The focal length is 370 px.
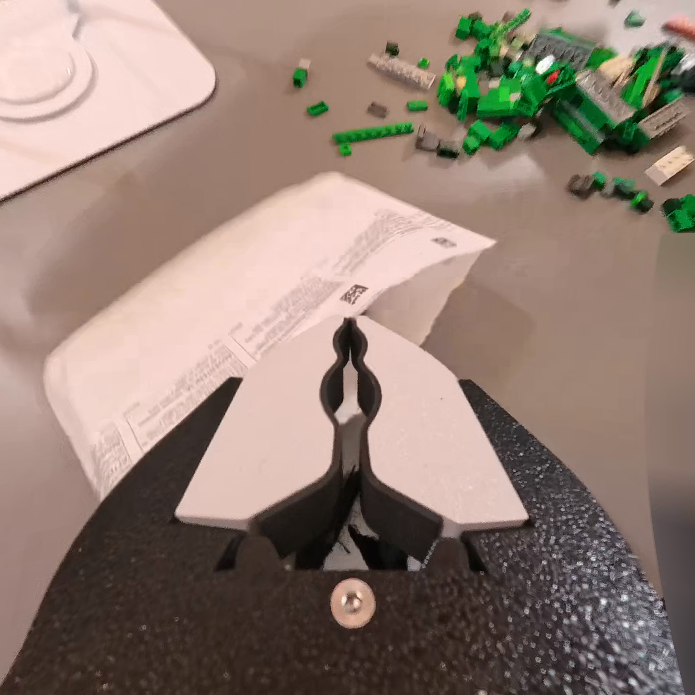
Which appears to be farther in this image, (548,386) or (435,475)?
(548,386)

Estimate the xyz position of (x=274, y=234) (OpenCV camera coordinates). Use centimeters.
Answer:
(-4.6, -7.2, 23.7)

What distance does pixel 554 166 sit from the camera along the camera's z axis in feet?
0.960

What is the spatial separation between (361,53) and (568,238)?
0.756 ft

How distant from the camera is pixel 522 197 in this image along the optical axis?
28.1 centimetres

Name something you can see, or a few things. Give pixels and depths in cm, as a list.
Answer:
- white printed paper bag [251,287]: 21.6 cm

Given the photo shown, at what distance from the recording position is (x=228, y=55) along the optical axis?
0.299 meters

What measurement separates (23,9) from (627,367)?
51.9 centimetres

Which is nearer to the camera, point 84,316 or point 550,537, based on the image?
point 550,537

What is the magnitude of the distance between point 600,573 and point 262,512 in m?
0.055

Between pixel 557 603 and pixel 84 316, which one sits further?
pixel 84 316

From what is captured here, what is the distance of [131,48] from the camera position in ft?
0.944

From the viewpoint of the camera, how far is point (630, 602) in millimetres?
53

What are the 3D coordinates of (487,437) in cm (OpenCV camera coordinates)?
(3.0, 1.9, 8.0)

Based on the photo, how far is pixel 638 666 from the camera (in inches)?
1.85

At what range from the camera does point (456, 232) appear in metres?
0.176

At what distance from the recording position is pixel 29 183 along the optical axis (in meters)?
0.247

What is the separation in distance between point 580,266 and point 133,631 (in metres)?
0.310
